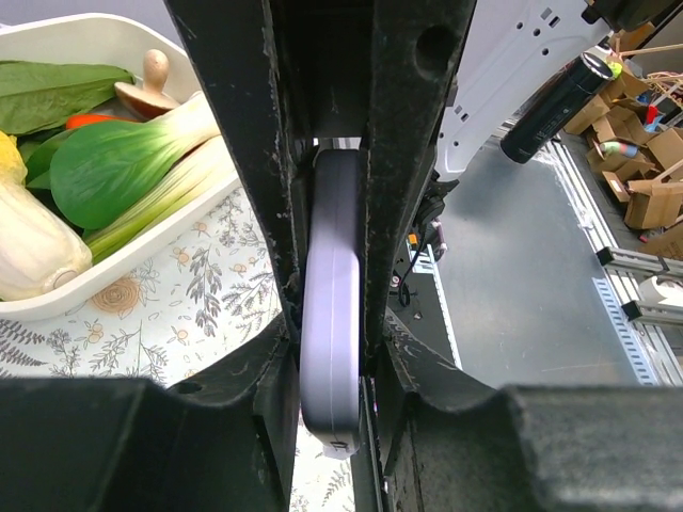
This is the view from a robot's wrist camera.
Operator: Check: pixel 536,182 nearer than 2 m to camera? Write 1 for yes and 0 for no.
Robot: 1
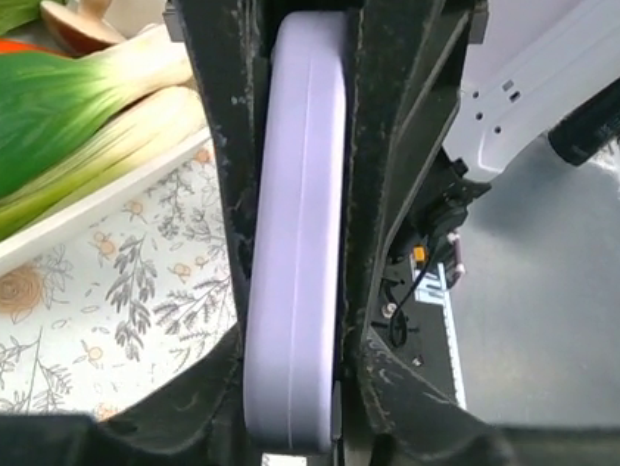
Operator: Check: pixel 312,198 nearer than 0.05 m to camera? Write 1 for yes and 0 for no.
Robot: 0
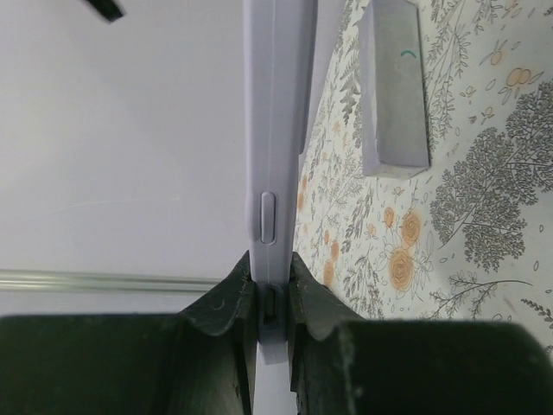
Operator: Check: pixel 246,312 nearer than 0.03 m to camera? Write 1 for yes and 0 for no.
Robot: 0
